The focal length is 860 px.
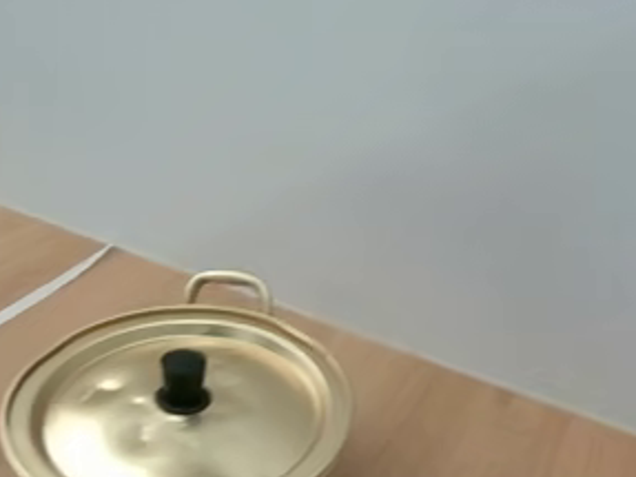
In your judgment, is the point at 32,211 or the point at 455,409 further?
the point at 32,211

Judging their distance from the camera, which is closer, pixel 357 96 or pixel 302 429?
pixel 302 429

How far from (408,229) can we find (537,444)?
166 mm

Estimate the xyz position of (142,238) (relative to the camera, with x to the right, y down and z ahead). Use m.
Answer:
(-0.135, 0.002, 0.712)

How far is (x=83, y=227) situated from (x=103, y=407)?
1.053 feet

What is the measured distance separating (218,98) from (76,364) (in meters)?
0.221

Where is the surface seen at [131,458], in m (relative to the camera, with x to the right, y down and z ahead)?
(-0.086, 0.103, 0.411)

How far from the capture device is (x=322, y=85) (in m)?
0.567

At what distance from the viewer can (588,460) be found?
526 millimetres

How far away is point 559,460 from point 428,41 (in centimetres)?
27.2

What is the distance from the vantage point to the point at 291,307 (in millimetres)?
662

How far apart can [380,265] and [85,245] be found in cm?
25.7

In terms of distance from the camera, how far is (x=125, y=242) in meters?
0.723

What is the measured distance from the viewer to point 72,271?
68.7 centimetres

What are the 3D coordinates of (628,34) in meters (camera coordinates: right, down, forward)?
(0.166, -0.110, 0.453)

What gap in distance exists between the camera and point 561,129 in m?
0.495

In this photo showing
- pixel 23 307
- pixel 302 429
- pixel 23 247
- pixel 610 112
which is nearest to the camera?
pixel 302 429

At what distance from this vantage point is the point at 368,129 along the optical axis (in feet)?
1.848

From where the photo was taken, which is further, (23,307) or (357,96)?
(23,307)

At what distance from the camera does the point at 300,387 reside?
471 millimetres

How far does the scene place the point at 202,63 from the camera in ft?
1.995

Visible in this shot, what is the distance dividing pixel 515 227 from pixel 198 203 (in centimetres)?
24.8

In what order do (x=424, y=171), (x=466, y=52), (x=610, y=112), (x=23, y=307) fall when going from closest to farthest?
(x=610, y=112)
(x=466, y=52)
(x=424, y=171)
(x=23, y=307)
